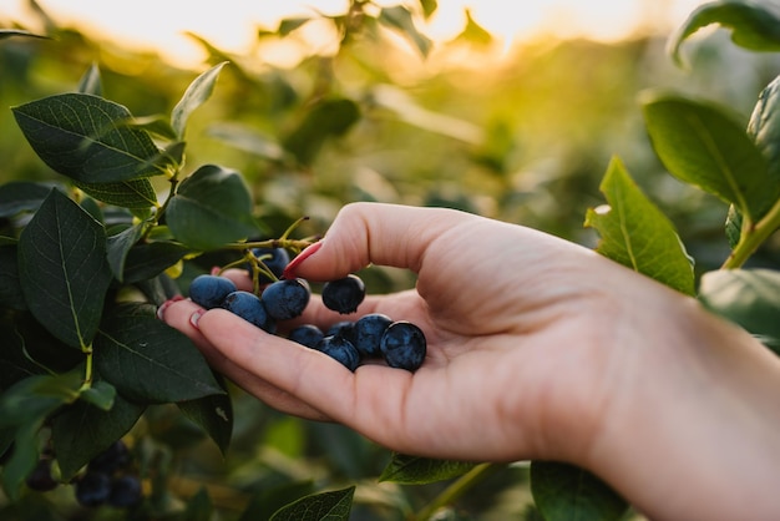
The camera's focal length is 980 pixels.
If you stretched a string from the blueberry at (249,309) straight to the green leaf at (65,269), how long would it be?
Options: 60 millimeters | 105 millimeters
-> 60 millimeters
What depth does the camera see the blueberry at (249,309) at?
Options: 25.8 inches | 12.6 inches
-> 12.6 inches
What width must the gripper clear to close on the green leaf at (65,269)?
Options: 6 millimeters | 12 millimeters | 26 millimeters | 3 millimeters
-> 26 millimeters
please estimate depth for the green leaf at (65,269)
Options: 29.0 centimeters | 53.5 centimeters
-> 29.0 centimeters
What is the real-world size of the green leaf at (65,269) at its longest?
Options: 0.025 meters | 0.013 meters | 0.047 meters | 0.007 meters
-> 0.047 meters
